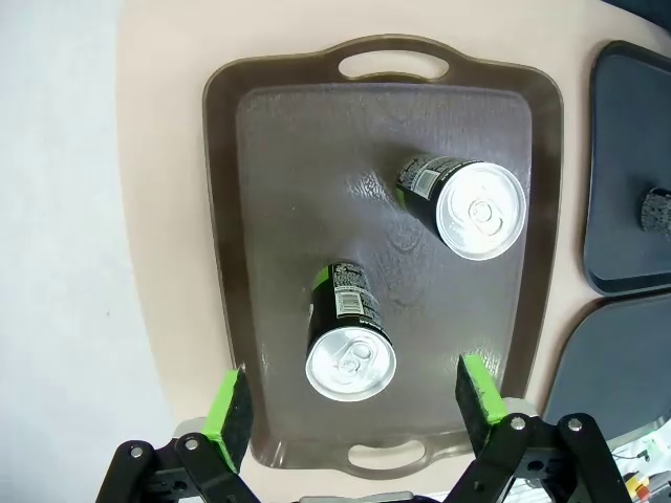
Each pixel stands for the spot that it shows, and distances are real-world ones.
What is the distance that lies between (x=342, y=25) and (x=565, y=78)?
0.663ft

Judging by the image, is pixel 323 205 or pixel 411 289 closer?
pixel 323 205

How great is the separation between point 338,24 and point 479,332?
300 mm

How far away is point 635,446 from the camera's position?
682 mm

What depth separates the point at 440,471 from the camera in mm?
424

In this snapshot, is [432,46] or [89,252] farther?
[89,252]

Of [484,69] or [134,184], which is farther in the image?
[134,184]

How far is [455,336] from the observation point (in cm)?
34.7

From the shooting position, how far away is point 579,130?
0.286 m

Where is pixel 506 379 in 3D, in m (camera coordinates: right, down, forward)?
(0.176, 0.117, 0.370)

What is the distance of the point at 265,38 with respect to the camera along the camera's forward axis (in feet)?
0.813

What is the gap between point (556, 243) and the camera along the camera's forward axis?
0.295 m

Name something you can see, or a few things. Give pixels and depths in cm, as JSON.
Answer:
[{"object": "dark green-marked can", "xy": [351, 333], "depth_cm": 20.6}]

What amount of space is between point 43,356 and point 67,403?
0.230 feet

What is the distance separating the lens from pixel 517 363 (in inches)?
14.02

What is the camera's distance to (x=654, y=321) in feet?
1.212

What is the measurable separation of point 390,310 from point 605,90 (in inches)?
11.79

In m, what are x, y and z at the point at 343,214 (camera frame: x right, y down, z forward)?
(0.000, -0.045, 0.299)
